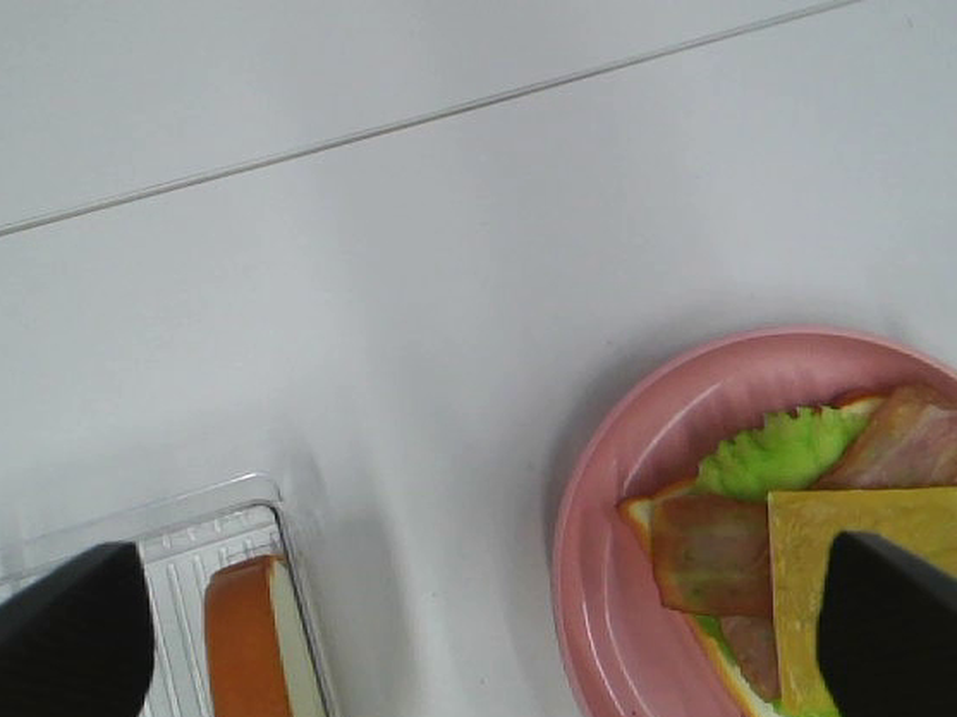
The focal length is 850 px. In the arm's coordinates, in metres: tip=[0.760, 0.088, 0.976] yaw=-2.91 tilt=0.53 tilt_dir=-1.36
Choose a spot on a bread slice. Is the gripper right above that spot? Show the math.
Bread slice: at (267, 697)
Going straight down, the gripper lands at: (465, 542)
Error right in the picture ~ -0.051 m
Error up in the picture ~ -0.035 m
Picture right, in the arm's axes = (cos(yaw), sin(yaw)) = (cos(-2.91), sin(-2.91)) = (-0.973, -0.230)
Picture up, in the arm's axes = (-sin(yaw), cos(yaw)) = (0.230, -0.973)
Move = error right * picture right + error up * picture up = -0.051 * (-0.973, -0.230) + (-0.035) * (0.230, -0.973) = (0.042, 0.046) m
Target = tip + move = (0.760, 0.088) + (0.042, 0.046) = (0.802, 0.134) m
Distance to move = sqrt(0.042**2 + 0.046**2) = 0.062 m
Lined up (within 0.02 m)? 0.062 >= 0.02, so no
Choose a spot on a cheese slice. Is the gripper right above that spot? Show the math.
Cheese slice: at (954, 525)
Going straight down, the gripper lands at: (465, 542)
Error right in the picture ~ 0.184 m
Error up in the picture ~ 0.011 m
Picture right, in the arm's axes = (cos(yaw), sin(yaw)) = (cos(-2.91), sin(-2.91)) = (-0.973, -0.230)
Picture up, in the arm's axes = (-sin(yaw), cos(yaw)) = (0.230, -0.973)
Move = error right * picture right + error up * picture up = 0.184 * (-0.973, -0.230) + 0.011 * (0.230, -0.973) = (-0.177, -0.053) m
Target = tip + move = (0.760, 0.088) + (-0.177, -0.053) = (0.583, 0.035) m
Distance to move = sqrt((-0.177)**2 + (-0.053)**2) = 0.185 m
Lined up (within 0.02 m)? 0.185 >= 0.02, so no
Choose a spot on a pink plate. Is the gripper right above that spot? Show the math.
Pink plate: at (655, 704)
Going straight down, the gripper lands at: (465, 542)
Error right in the picture ~ 0.078 m
Error up in the picture ~ -0.062 m
Picture right, in the arm's axes = (cos(yaw), sin(yaw)) = (cos(-2.91), sin(-2.91)) = (-0.973, -0.230)
Picture up, in the arm's axes = (-sin(yaw), cos(yaw)) = (0.230, -0.973)
Move = error right * picture right + error up * picture up = 0.078 * (-0.973, -0.230) + (-0.062) * (0.230, -0.973) = (-0.090, 0.042) m
Target = tip + move = (0.760, 0.088) + (-0.090, 0.042) = (0.670, 0.130) m
Distance to move = sqrt((-0.090)**2 + 0.042**2) = 0.099 m
Lined up (within 0.02 m)? 0.099 >= 0.02, so no
